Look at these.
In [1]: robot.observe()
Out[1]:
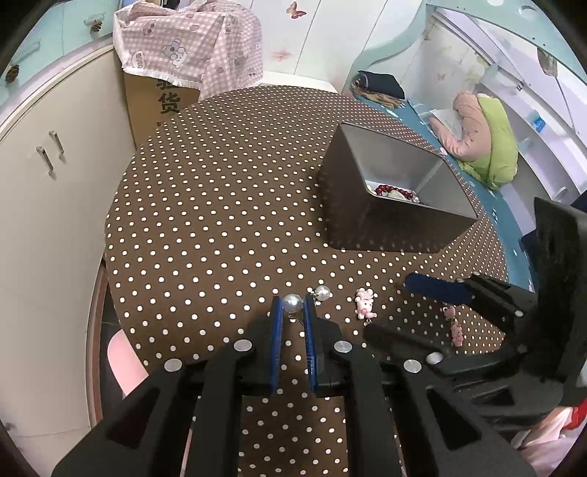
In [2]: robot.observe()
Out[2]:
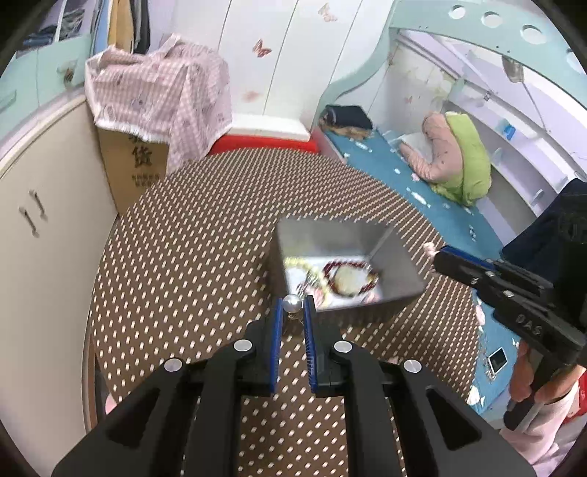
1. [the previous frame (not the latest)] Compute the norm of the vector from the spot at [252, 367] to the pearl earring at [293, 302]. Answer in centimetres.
~6.0 cm
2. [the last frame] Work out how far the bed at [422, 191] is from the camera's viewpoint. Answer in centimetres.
~119.7 cm
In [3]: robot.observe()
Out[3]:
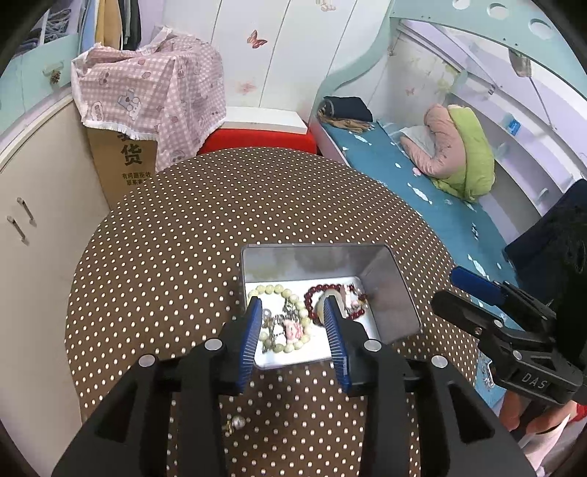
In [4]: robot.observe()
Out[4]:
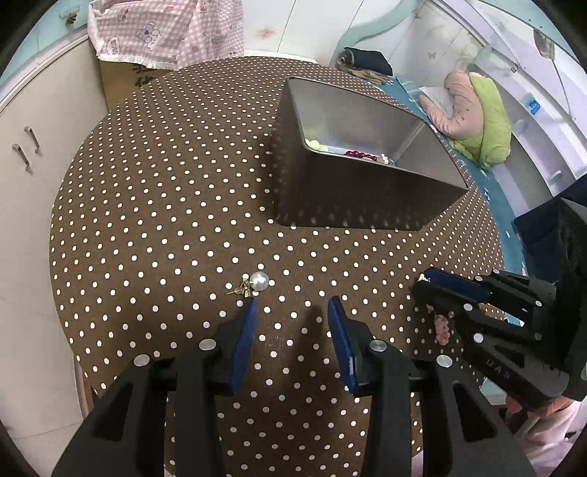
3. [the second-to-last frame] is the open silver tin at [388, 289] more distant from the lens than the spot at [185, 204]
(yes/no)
no
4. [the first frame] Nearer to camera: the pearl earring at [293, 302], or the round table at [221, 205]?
the pearl earring
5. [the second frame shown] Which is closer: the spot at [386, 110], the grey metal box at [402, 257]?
the grey metal box at [402, 257]
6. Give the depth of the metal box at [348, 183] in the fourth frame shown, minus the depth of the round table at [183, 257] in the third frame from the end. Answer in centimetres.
-11.5 cm
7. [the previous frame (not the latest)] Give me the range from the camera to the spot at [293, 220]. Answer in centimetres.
~30.6 cm
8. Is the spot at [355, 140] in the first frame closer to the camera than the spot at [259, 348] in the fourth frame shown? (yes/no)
no
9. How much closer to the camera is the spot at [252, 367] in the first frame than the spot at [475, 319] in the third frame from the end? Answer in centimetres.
20.9 cm
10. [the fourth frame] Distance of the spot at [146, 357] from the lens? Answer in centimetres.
~6.4 cm
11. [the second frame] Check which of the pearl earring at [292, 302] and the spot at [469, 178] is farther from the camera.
the spot at [469, 178]
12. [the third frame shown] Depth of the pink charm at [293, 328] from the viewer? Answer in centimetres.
~20.6 cm
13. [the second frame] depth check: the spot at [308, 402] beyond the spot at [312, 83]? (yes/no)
no
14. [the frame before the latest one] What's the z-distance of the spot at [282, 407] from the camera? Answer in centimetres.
~16.5 cm
